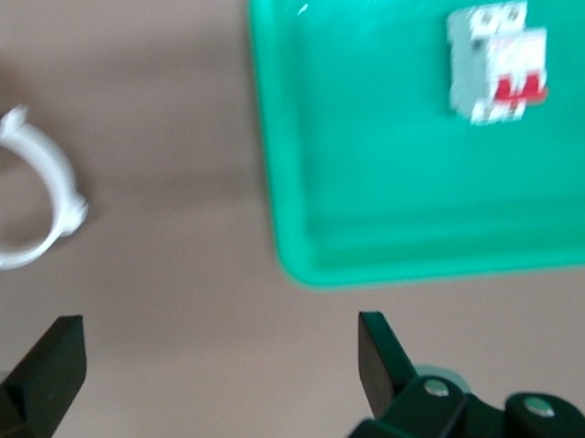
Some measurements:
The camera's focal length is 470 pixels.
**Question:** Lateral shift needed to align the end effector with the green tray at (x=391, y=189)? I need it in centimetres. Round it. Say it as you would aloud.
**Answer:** Thirteen centimetres to the right

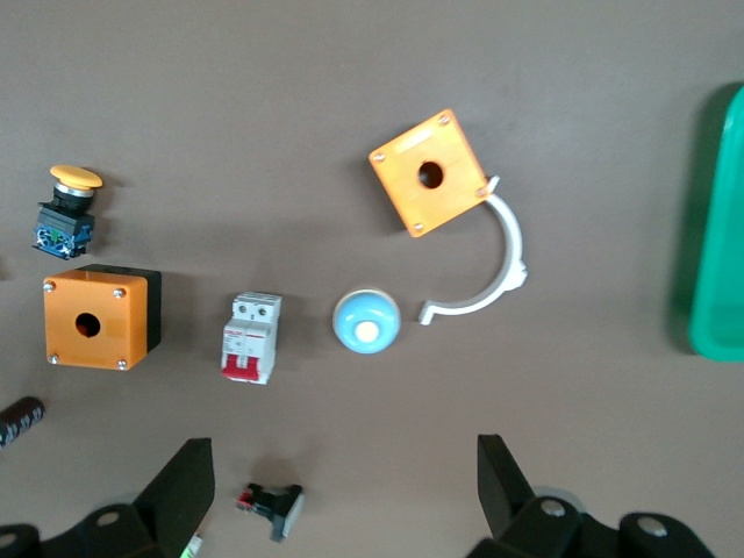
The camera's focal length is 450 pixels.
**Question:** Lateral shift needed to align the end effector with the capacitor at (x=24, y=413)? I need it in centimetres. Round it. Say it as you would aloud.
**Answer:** Thirty-three centimetres to the left

